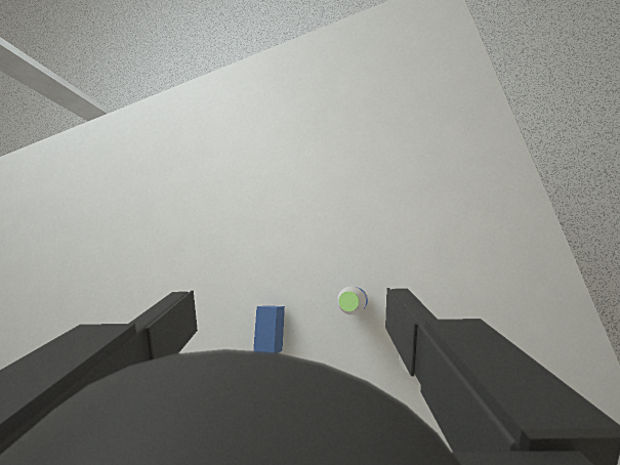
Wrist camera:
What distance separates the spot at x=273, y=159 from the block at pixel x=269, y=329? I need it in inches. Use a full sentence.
The actual distance between the spot at x=273, y=159 and the block at pixel x=269, y=329 is close to 15.2 inches.

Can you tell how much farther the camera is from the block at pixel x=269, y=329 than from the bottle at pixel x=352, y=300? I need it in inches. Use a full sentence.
The distance from the camera to the block at pixel x=269, y=329 exceeds that to the bottle at pixel x=352, y=300 by 4.0 inches.

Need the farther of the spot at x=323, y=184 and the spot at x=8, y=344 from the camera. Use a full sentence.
From the camera's viewpoint, the farther of the spot at x=323, y=184 and the spot at x=8, y=344 is the spot at x=8, y=344.

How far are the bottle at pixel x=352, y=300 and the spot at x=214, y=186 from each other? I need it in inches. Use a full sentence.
Taking depth into account, the bottle at pixel x=352, y=300 and the spot at x=214, y=186 are 18.1 inches apart.

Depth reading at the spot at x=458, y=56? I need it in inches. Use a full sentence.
From the viewpoint of this photo, the spot at x=458, y=56 is 21.7 inches away.

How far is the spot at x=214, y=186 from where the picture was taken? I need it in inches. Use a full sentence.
Looking through the camera, the spot at x=214, y=186 is about 25.6 inches away.

